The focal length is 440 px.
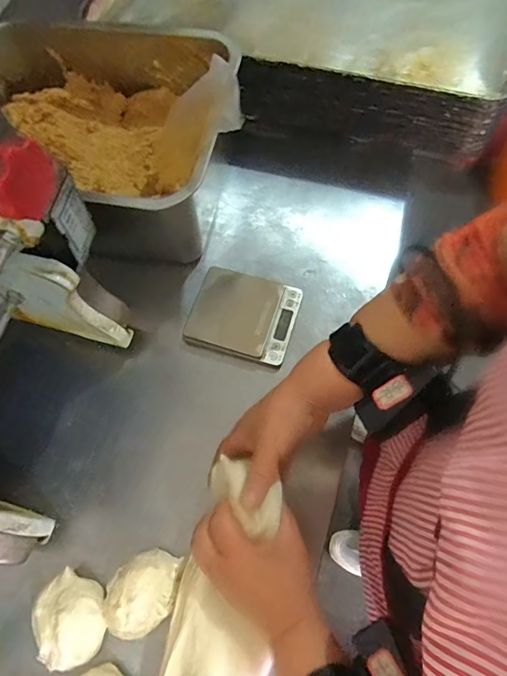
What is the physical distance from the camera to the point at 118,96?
594mm

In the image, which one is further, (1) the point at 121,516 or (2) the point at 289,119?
(2) the point at 289,119

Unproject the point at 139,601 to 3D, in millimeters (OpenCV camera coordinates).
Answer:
(-107, 248, 405)

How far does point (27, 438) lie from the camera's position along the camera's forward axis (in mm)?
499

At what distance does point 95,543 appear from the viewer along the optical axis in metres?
0.47

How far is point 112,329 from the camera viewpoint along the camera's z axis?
19.10 inches

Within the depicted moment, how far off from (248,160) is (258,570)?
529 millimetres

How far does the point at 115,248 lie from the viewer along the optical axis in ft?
1.93

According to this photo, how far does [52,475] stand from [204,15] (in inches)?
26.53

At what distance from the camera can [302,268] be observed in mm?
570

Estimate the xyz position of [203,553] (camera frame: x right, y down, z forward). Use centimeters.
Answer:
(-4.3, 18.6, 37.3)

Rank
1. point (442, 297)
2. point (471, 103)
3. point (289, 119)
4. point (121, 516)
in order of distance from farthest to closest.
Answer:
point (289, 119) → point (471, 103) → point (121, 516) → point (442, 297)

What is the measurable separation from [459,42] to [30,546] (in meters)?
0.80

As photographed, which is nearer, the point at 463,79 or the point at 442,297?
the point at 442,297

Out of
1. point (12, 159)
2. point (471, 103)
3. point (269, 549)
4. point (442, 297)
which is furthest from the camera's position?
point (471, 103)

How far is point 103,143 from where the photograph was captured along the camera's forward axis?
0.57 m

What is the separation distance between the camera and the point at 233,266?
0.58 metres

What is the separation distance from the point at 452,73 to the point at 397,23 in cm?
12.3

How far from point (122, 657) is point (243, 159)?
2.036 feet

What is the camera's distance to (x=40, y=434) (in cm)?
50.2

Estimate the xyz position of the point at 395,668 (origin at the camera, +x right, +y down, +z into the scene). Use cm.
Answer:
(10.0, 23.4, 30.7)

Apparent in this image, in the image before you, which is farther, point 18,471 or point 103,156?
point 103,156

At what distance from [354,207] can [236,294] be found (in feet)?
0.70
